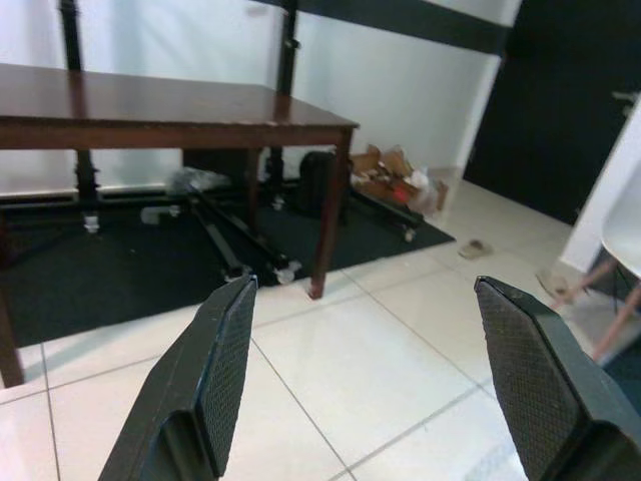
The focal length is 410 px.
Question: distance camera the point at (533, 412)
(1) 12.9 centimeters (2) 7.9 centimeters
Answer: (2)

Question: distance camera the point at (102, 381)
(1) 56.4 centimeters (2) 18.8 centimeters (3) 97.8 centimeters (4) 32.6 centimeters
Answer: (3)

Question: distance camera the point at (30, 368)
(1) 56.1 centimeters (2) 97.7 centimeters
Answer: (2)

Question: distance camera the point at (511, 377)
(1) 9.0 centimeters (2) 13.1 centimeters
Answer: (1)

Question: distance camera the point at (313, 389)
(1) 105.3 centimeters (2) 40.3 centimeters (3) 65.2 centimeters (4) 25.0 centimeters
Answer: (1)

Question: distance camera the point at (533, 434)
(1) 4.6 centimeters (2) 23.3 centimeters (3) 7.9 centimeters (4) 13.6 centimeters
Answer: (3)

